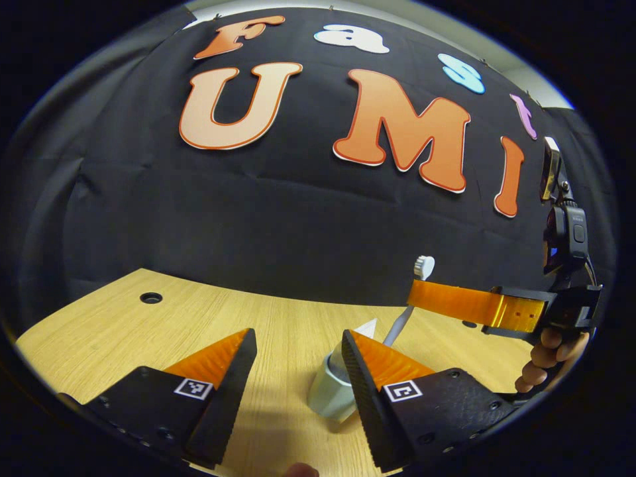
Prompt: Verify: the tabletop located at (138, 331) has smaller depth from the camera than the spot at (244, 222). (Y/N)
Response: Y

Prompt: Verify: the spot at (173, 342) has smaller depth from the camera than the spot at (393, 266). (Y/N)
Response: Y

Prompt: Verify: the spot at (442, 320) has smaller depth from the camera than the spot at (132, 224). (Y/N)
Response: N

